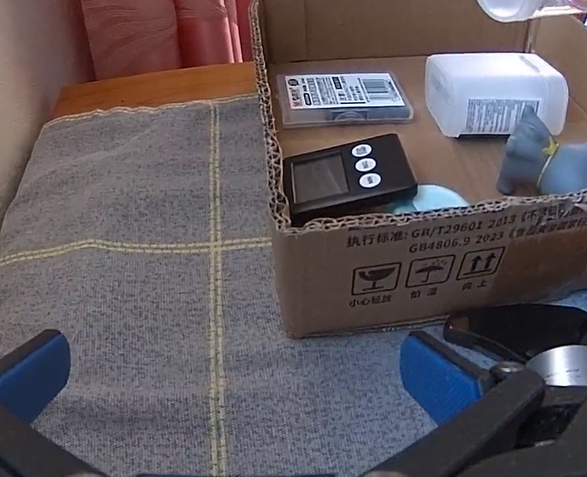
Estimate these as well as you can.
Which is nearer in depth, the grey cloth at pixel (x=138, y=234) or the spot at (x=239, y=124)?
Options: the grey cloth at pixel (x=138, y=234) | the spot at (x=239, y=124)
Answer: the grey cloth at pixel (x=138, y=234)
Find the real distance, not the image one, between the white container at pixel (x=493, y=93) and the open cardboard box at pixel (x=448, y=261).
Options: 57.2 centimetres | 13.7 centimetres | 116.9 centimetres | 28.0 centimetres
Answer: 13.7 centimetres
Tell me the distance from the viewpoint to the white container at pixel (x=493, y=93).
Options: 105.9 centimetres | 55.2 centimetres | 15.0 centimetres | 28.8 centimetres
Answer: 28.8 centimetres
Would you say the black timer at pixel (x=348, y=175) lies more than 10 centimetres from where the camera is?
Options: No | Yes
Answer: Yes
